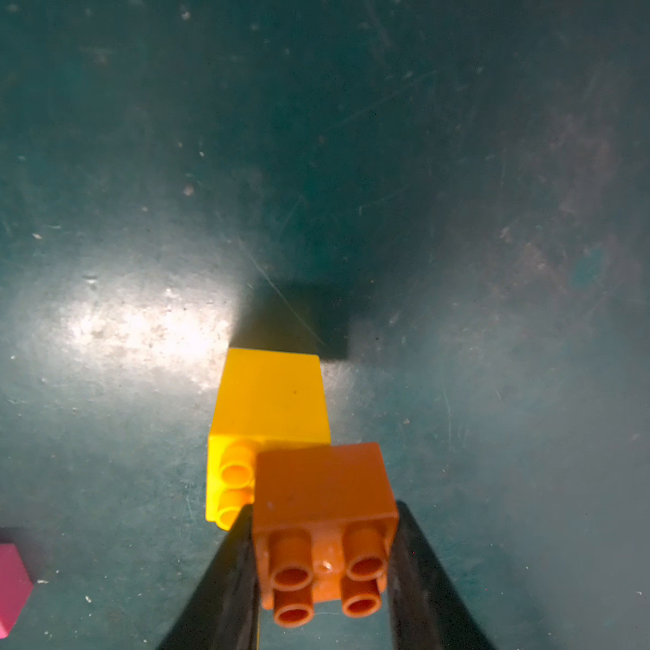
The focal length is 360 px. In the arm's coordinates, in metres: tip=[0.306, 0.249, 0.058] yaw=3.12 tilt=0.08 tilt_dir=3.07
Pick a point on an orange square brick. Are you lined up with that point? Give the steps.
Orange square brick: pixel (325, 518)
Spot straight below the gripper: (313, 528)
Gap right in the picture ≈ 0.002 m
Gap up in the picture ≈ 0.023 m
Picture right, in the arm's axes = (cos(yaw), sin(yaw)) = (cos(3.12), sin(3.12)) = (-1.000, 0.022)
Picture up, in the arm's axes = (-sin(yaw), cos(yaw)) = (-0.022, -1.000)
Move = gap right · picture right + gap up · picture up = 0.002 · (-1.000, 0.022) + 0.023 · (-0.022, -1.000) = (-0.003, -0.023) m
Goal = tip + move = (0.306, 0.249) + (-0.003, -0.023) = (0.303, 0.226) m
Length of the move = √((-0.003)² + (-0.023)²) = 0.023 m
Lined up (within 0.02 m)? 0.023 ≥ 0.02, so no
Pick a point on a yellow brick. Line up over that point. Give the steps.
Yellow brick: pixel (271, 411)
Spot straight below the gripper: (313, 528)
Gap right in the picture ≈ -0.010 m
Gap up in the picture ≈ 0.022 m
Picture right, in the arm's axes = (cos(yaw), sin(yaw)) = (cos(3.12), sin(3.12)) = (-1.000, 0.022)
Picture up, in the arm's axes = (-sin(yaw), cos(yaw)) = (-0.022, -1.000)
Move = gap right · picture right + gap up · picture up = -0.010 · (-1.000, 0.022) + 0.022 · (-0.022, -1.000) = (0.010, -0.022) m
Goal = tip + move = (0.306, 0.249) + (0.010, -0.022) = (0.316, 0.227) m
Length of the move = √(0.010² + (-0.022)²) = 0.024 m
Lined up before the move (within 0.02 m)? 0.024 ≥ 0.02, so no
